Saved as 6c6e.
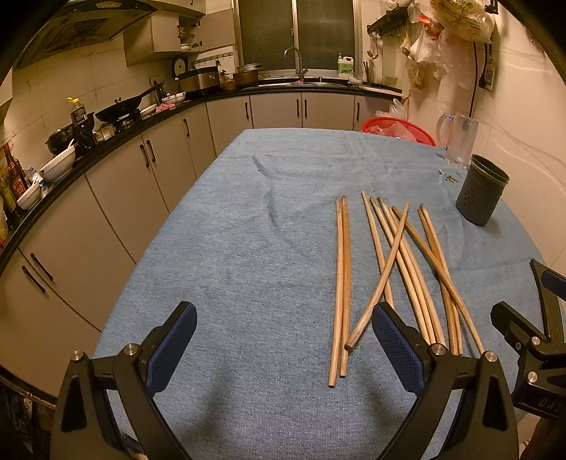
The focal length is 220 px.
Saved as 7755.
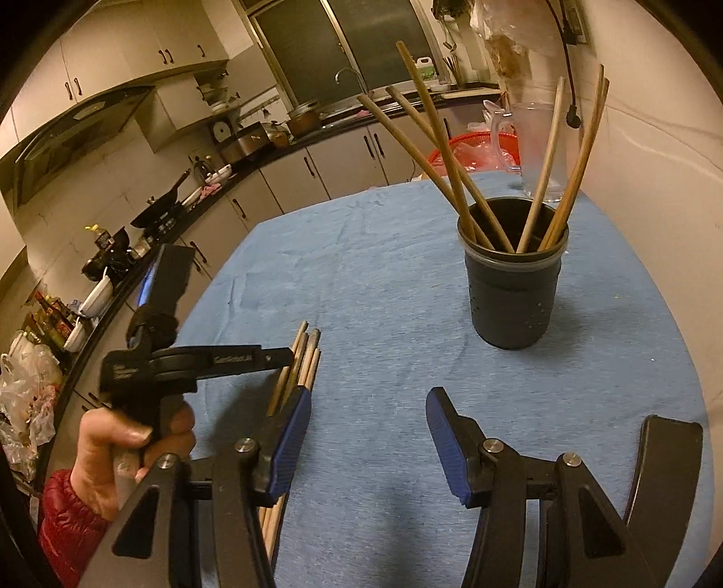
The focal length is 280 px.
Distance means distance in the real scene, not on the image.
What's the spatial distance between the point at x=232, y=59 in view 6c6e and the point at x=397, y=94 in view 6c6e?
Looks like 146.6 centimetres.

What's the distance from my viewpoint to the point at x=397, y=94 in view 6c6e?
Approximately 103.8 centimetres.

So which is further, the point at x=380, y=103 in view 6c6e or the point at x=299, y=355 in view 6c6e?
The point at x=380, y=103 in view 6c6e is further away.

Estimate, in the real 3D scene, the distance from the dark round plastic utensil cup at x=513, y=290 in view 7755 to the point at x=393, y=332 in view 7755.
Straight line: 12.9 centimetres.

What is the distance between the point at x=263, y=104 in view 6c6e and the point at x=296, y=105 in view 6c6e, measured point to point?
Looks like 23.7 centimetres.

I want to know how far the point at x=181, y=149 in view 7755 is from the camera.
It's 135.2 centimetres away.

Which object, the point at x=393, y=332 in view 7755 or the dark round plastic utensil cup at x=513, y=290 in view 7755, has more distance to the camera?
The point at x=393, y=332 in view 7755 lies farther out.

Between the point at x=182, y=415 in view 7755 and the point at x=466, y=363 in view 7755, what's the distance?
Looks like 22.1 centimetres.

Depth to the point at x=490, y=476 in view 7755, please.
Looks like 6.7 centimetres.

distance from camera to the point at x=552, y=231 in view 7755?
Approximately 14.8 centimetres.

